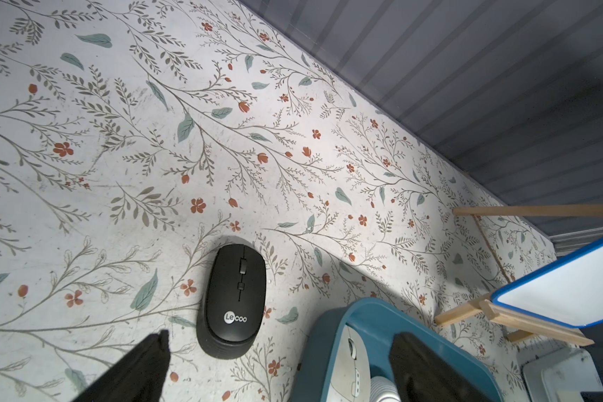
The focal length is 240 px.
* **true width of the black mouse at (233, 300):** 2.2 inches
